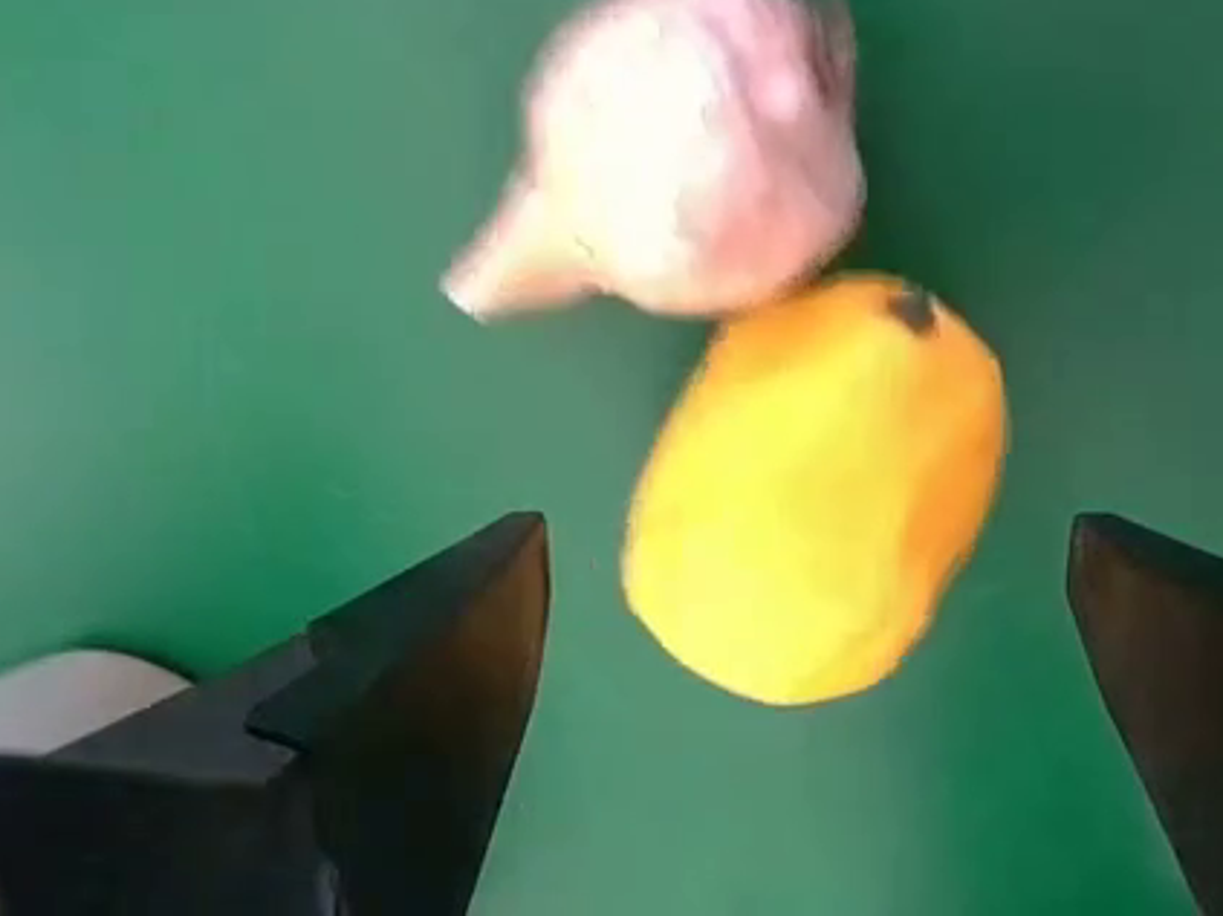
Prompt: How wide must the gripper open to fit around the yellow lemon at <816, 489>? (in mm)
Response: About 44 millimetres across.

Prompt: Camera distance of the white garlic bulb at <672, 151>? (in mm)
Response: Close to 106 millimetres.

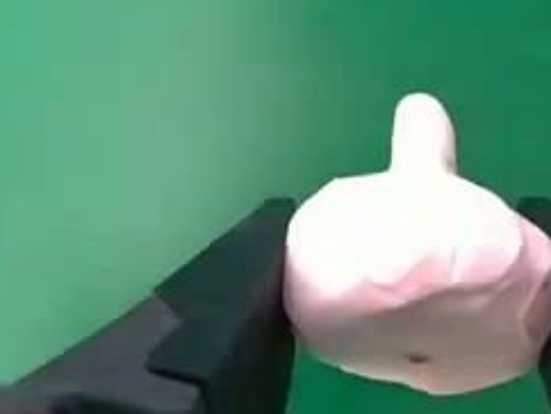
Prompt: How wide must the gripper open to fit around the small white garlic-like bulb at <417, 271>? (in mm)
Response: About 34 millimetres across.

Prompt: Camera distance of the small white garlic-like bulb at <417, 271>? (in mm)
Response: Close to 82 millimetres.

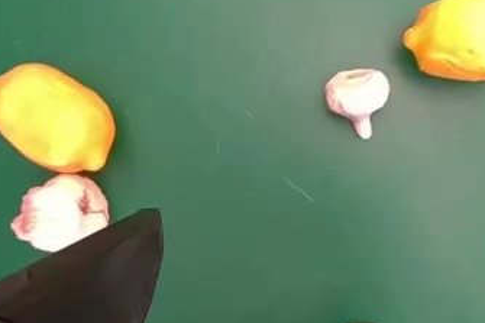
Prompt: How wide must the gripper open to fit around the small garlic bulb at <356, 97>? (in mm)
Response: About 31 millimetres across.

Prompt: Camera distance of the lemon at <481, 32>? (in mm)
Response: Close to 238 millimetres.

